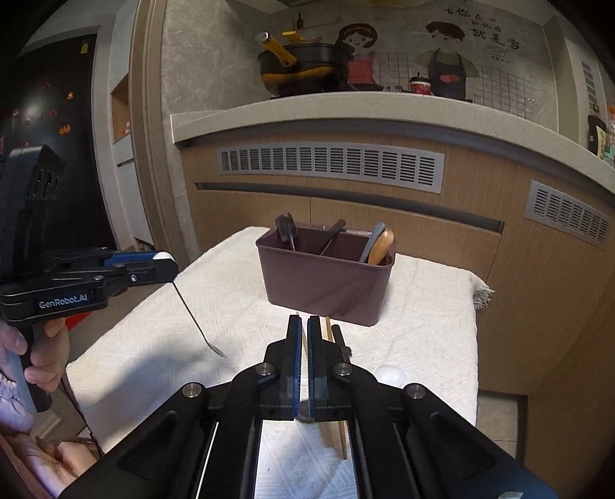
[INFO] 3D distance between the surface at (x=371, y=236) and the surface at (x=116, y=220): 2.132 m
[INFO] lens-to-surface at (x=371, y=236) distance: 0.327 m
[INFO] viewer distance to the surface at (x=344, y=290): 0.303 m
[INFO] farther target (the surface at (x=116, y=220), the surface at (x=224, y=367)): the surface at (x=116, y=220)
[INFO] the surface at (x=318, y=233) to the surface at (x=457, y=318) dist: 0.263 m
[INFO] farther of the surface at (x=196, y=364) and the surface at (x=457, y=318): the surface at (x=457, y=318)
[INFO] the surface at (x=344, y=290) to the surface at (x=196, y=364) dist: 0.222 m
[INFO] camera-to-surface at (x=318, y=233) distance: 0.364 m
